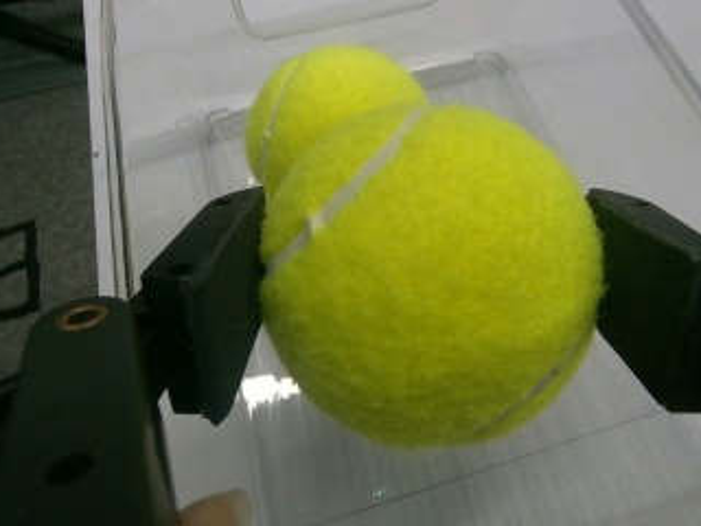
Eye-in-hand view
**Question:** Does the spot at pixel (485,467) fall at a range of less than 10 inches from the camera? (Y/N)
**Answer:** Y

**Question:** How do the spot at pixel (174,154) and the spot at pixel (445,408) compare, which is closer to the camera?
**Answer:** spot at pixel (445,408)

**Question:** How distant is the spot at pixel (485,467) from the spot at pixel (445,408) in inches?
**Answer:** 3.5

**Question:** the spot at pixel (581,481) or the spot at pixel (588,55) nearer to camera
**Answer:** spot at pixel (581,481)

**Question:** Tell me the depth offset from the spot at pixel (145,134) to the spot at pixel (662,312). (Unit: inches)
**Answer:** -6.0

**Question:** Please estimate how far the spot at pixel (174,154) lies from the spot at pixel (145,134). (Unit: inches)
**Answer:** 0.8

